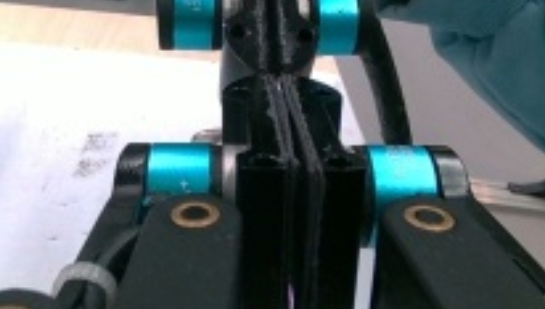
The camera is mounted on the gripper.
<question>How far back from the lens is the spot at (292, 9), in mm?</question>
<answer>148 millimetres</answer>
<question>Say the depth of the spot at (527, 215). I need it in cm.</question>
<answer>155.0 centimetres</answer>
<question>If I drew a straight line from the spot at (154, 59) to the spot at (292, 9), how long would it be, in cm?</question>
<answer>39.7 centimetres</answer>
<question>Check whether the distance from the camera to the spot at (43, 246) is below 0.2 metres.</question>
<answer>no</answer>
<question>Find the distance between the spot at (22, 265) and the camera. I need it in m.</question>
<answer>0.325 metres</answer>
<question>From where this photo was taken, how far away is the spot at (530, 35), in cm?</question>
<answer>28.0 centimetres</answer>
